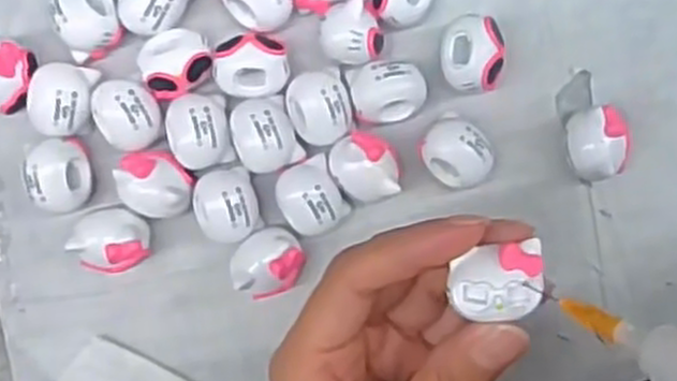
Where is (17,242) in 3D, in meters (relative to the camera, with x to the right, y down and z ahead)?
(-0.114, 0.019, 0.313)

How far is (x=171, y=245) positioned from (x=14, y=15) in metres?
0.096

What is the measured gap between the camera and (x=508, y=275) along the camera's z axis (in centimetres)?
21.6

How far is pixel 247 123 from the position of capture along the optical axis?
0.286m

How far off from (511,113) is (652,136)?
5.1 centimetres

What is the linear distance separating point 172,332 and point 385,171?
0.098 m

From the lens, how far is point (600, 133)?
281 millimetres

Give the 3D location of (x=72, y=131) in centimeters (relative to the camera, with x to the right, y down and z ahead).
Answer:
(-9.0, -2.0, 29.7)

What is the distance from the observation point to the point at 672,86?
0.295 meters

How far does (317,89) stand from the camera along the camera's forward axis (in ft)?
0.943

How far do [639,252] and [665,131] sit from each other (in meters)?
0.044

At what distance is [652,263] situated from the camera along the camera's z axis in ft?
0.975

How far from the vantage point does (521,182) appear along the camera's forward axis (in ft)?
0.987

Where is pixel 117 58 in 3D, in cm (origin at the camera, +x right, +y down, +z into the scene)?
(-7.7, -4.6, 30.6)

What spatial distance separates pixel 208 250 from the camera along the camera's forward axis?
1.024 feet

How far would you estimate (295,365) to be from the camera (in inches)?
9.38

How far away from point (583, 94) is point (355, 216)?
0.092 meters

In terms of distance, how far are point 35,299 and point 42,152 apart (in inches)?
2.21
